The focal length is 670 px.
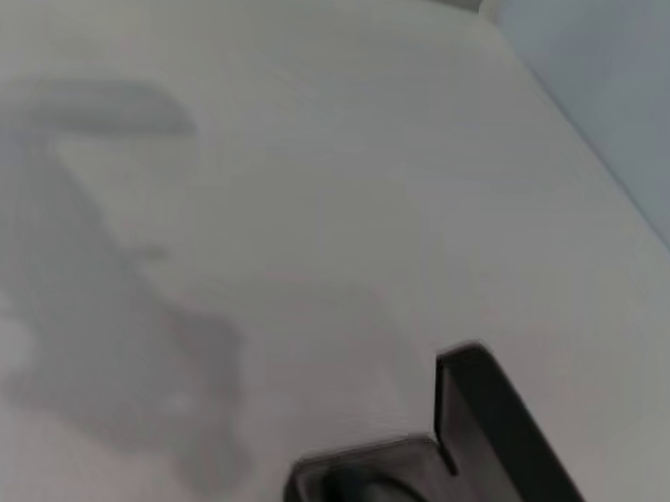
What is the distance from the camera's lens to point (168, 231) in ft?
1.088

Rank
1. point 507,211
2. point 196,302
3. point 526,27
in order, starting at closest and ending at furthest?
point 196,302 < point 507,211 < point 526,27

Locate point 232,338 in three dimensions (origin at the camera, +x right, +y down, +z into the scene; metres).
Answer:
(-0.046, 0.039, 0.302)

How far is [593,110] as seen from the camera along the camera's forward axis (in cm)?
57.0

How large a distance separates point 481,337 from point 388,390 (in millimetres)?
73

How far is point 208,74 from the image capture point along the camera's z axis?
43.9cm

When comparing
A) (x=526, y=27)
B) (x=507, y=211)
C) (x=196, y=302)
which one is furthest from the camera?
(x=526, y=27)

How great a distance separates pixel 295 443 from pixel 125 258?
0.115 m

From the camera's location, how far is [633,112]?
0.535 m

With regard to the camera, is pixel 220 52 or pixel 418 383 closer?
pixel 418 383

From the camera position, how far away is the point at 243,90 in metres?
0.443

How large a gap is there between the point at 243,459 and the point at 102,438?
5.3 centimetres

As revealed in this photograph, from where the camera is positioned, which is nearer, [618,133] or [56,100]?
[56,100]

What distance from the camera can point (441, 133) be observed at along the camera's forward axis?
1.630 ft

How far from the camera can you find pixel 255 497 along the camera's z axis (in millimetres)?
256

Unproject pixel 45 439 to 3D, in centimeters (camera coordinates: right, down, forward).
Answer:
(-10.3, 6.7, 24.3)

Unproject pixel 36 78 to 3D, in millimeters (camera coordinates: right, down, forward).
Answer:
(-164, -95, 374)

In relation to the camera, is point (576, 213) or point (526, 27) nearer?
point (576, 213)

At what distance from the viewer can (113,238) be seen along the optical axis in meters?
0.316

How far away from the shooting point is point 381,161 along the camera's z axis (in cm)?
44.1

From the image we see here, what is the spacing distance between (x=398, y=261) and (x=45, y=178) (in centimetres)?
18.6

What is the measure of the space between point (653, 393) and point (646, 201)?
0.647ft

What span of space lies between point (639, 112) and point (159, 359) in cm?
42.7
